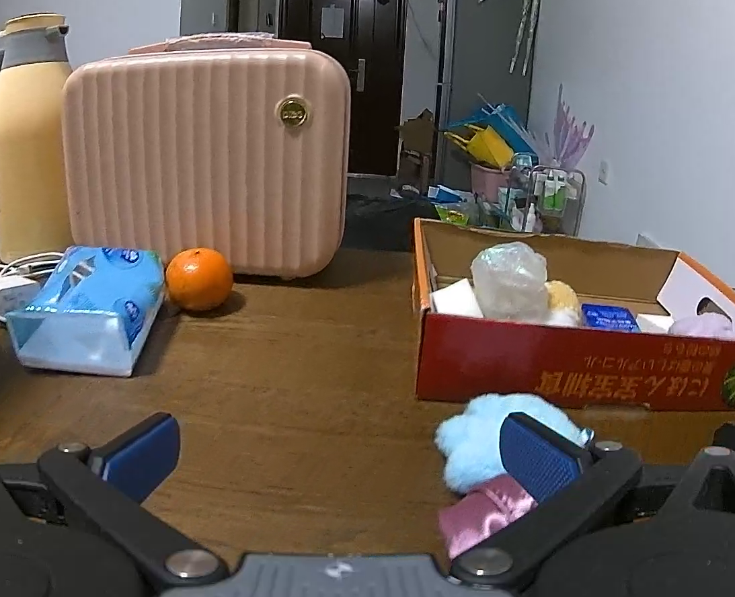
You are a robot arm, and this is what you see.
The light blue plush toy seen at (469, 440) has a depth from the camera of 10.8 in.
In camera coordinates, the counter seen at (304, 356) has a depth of 15.7 in.
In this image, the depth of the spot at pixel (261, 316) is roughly 17.9 in.
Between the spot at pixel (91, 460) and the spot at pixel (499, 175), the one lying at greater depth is the spot at pixel (499, 175).
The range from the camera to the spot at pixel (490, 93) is 110.0 in.
